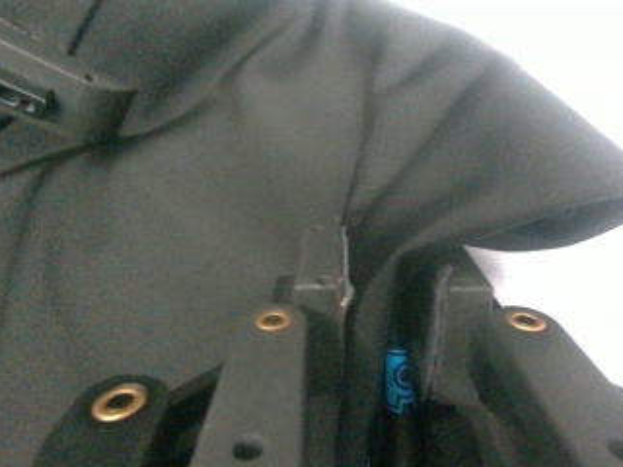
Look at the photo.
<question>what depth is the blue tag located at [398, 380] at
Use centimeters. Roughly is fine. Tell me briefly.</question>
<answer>Close to 9 centimeters.</answer>
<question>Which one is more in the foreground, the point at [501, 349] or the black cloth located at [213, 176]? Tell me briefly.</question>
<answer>Closer: the point at [501, 349]</answer>
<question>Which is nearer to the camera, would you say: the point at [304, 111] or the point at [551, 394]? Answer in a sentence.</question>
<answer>The point at [551, 394] is closest.</answer>
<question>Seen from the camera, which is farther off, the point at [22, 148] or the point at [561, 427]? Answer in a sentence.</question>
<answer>The more distant is the point at [22, 148].</answer>
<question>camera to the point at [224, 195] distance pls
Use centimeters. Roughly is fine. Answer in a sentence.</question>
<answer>It's about 14 centimeters away.</answer>
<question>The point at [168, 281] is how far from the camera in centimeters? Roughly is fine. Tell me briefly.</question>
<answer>Depth: 13 centimeters.</answer>
